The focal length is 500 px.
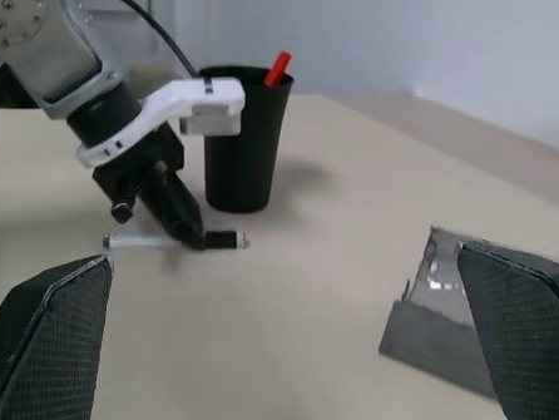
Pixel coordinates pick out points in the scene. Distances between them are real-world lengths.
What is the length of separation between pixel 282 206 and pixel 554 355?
390 mm

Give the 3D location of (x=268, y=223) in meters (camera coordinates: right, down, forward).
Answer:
(-0.009, 0.012, 0.429)

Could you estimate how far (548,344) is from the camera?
74 millimetres

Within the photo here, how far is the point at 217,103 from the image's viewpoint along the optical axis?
33.5 centimetres

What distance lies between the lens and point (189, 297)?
32.3cm

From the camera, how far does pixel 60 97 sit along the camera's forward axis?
304 mm

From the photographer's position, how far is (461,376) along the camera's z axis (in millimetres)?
276

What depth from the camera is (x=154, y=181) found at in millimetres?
347

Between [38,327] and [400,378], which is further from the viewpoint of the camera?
[400,378]

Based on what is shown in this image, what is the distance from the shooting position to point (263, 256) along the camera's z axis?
14.94 inches

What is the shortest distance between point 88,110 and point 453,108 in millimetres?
699

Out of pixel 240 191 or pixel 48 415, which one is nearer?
pixel 48 415

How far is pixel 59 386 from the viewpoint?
0.07m

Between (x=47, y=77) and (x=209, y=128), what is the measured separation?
0.11m

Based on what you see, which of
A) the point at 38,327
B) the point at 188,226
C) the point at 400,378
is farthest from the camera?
the point at 188,226

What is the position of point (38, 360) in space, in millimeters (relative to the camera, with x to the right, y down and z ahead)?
(-32, 20, 62)

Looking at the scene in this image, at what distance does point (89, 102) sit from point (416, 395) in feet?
0.86

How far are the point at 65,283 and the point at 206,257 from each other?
29.5 centimetres

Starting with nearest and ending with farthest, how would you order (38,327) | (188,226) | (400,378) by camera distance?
(38,327) < (400,378) < (188,226)

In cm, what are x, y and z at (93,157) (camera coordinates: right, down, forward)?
(-12.5, -3.6, 32.6)

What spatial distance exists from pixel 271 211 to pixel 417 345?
0.664 feet

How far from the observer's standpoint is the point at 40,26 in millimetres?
271
